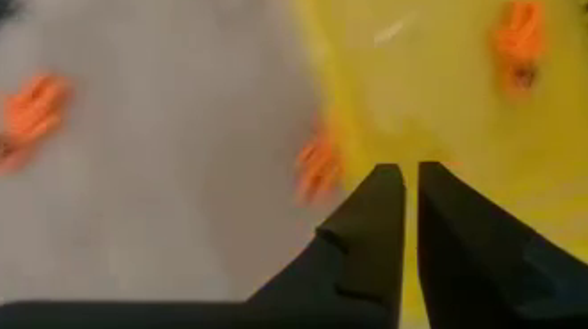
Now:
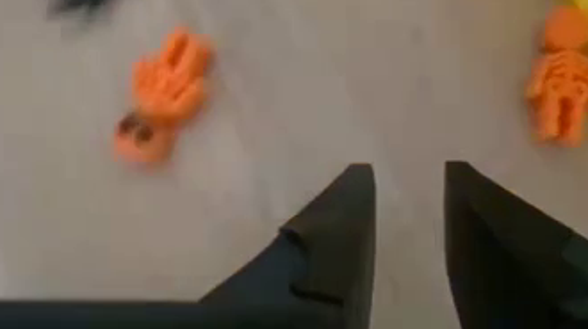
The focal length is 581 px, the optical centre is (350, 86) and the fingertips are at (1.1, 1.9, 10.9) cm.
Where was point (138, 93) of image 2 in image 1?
[4, 120]
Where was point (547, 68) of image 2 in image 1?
[312, 147]
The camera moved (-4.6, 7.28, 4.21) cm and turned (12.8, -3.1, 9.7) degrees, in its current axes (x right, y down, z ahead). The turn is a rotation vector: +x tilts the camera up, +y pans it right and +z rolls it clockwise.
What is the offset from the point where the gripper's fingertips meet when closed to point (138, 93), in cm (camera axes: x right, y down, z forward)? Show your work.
Same point in image 1: (4, 120)
Lens distortion: small
Without the rotation = (4, 120) rotated by (-12.8, 3.1, -9.7) degrees = (51, 308)
Disparity in y = 308 - 93 = 215 px
Pixels from centre = 308 - 86 = 222 px
Depth = (focal length × move down - pixels from centre × move ahead) / disparity = (581 × 7.28 - 222 × 4.21) / 215 = (4229.68 - 934.62) / 215 = 3295.06 / 215 = 15.3 cm
Right of the camera = (x - centre x) × depth / focal length = (138 - 350) × 15.3 / 581 = -5.6 cm
Down from the camera = (y - centre y) × depth / focal length = (93 - 86) × 15.3 / 581 = 0.2 cm
From the fingertips = (right, down, depth) - fingertips = (-5.6, 0.2, 15.3) - (1.1, 1.9, 10.9) = (-6.7, -1.7, 4.4) cm
Is that point where the fingertips would close? no
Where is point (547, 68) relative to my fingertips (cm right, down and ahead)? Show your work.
Same point in image 1: (312, 147)
Lens distortion: small
Without the rotation = (312, 147) rotated by (-12.8, 3.1, -9.7) degrees = (365, 286)
Disparity in y = 286 - 68 = 218 px
Pixels from centre = 286 - 86 = 200 px
Depth = (focal length × move down - pixels from centre × move ahead) / disparity = (581 × 7.28 - 200 × 4.21) / 218 = (4229.68 - 842) / 218 = 3387.68 / 218 = 15.5 cm
Right of the camera = (x - centre x) × depth / focal length = (547 - 350) × 15.5 / 581 = 5.3 cm
Down from the camera = (y - centre y) × depth / focal length = (68 - 86) × 15.5 / 581 = -0.5 cm
From the fingertips = (right, down, depth) - fingertips = (5.3, -0.5, 15.5) - (1.1, 1.9, 10.9) = (4.2, -2.4, 4.6) cm
Is that point where the fingertips would close? no
